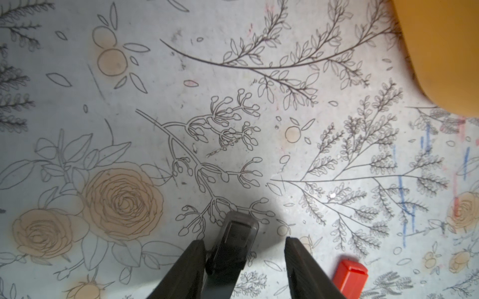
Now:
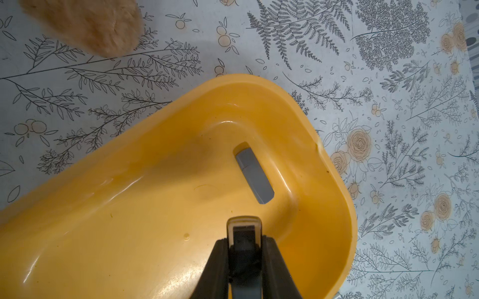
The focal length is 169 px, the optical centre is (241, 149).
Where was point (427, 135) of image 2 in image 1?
out of view
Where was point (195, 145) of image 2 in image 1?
out of view
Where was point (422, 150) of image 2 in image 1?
out of view
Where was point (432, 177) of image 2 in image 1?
out of view
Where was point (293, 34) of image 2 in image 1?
out of view
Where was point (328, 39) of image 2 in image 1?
out of view
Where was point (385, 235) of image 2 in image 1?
out of view
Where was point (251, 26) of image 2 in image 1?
out of view
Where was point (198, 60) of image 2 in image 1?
out of view
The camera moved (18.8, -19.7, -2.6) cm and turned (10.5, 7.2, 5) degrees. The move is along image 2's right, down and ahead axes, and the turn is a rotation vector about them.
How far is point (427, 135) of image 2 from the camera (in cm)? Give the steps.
Same point in image 1: out of view, so can't triangulate
Estimated depth: about 24.6 cm
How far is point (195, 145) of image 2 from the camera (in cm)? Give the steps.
Same point in image 1: out of view, so can't triangulate
Estimated depth: about 15.5 cm
